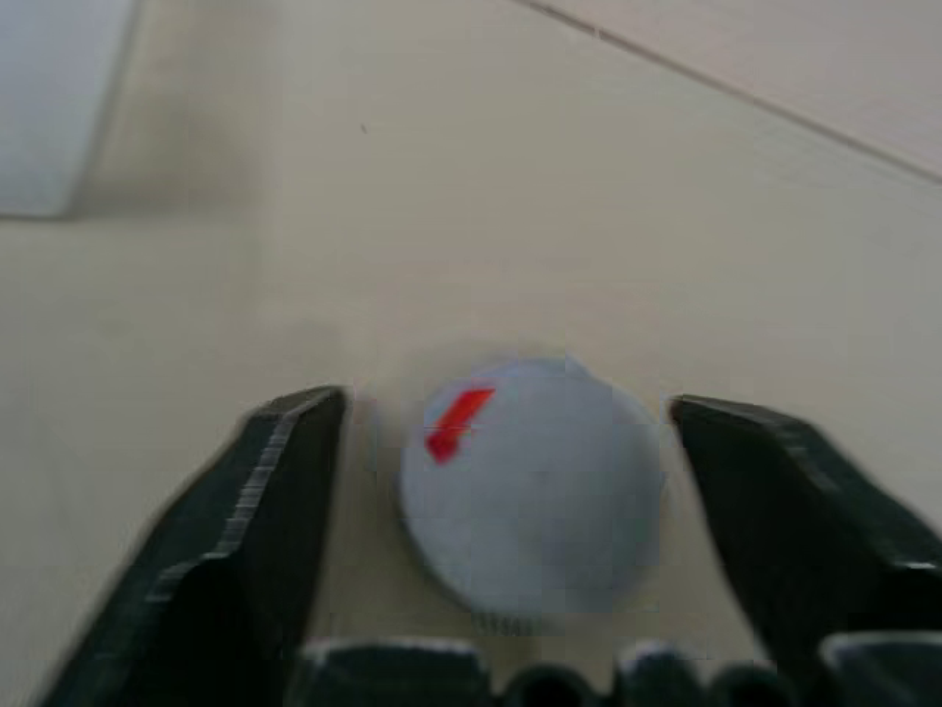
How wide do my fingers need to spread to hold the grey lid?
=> 4.4 centimeters
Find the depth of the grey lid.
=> 9.4 centimeters
